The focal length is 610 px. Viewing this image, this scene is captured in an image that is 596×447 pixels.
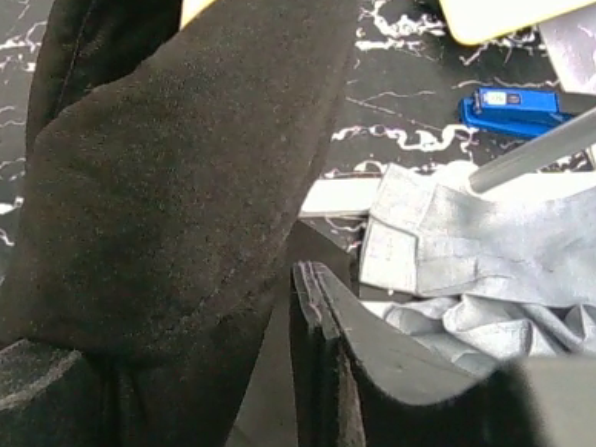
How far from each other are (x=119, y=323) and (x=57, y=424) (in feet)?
0.097

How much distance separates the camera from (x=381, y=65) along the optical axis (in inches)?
25.31

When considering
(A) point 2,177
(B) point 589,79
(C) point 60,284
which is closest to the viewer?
(C) point 60,284

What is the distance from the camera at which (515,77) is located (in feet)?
2.283

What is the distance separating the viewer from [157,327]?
11.0 centimetres

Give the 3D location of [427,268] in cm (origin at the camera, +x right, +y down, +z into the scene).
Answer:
(11.8, 4.0, 56.5)

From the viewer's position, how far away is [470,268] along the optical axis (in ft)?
1.784

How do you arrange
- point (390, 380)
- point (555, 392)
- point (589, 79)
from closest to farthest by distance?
point (555, 392) < point (390, 380) < point (589, 79)

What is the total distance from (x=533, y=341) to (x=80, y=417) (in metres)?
0.442

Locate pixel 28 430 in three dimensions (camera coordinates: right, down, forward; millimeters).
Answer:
(-31, 24, 69)

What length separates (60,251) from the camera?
10.9 centimetres

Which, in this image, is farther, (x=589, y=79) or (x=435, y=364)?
(x=589, y=79)

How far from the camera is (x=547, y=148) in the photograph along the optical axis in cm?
47.9

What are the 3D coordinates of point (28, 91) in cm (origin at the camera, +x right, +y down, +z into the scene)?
(-23.9, -11.7, 51.6)

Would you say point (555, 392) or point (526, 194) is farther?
point (526, 194)

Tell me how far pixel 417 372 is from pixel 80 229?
2.57 inches

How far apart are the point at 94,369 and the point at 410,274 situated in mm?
484

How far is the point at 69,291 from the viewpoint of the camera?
0.353ft

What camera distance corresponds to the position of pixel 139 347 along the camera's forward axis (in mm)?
108

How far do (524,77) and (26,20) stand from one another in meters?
0.535

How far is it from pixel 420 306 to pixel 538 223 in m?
0.163

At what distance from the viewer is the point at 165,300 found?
0.111 metres
